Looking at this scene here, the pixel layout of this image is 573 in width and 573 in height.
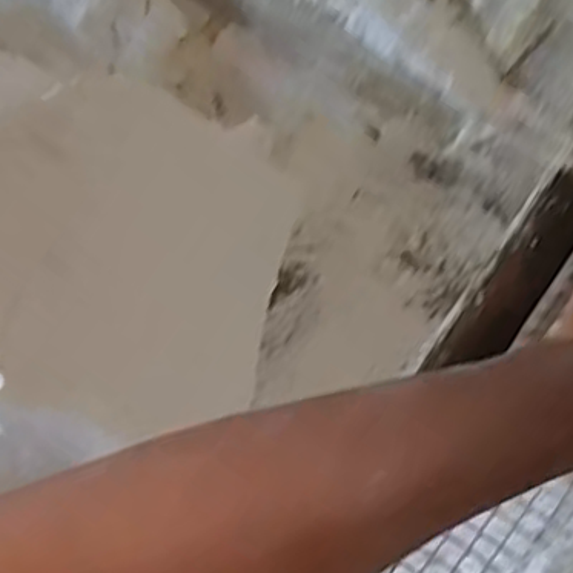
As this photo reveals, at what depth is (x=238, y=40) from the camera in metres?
0.81

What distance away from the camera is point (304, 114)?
0.78 metres

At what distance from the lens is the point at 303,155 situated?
758 mm

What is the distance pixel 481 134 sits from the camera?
0.68 metres

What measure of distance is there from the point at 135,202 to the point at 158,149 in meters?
0.05

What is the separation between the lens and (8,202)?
57.7cm

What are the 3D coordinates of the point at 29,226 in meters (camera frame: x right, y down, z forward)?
(-0.157, -0.037, 0.577)

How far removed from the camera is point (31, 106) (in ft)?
2.02

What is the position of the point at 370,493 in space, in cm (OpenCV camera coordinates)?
(2.7, 6.5, 28.1)

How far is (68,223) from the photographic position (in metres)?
0.59

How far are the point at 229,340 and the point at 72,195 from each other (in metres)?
0.15

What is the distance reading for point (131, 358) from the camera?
2.012ft

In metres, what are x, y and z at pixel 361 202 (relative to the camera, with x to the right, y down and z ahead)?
(0.064, -0.071, 0.757)

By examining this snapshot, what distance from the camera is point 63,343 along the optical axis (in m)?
0.59
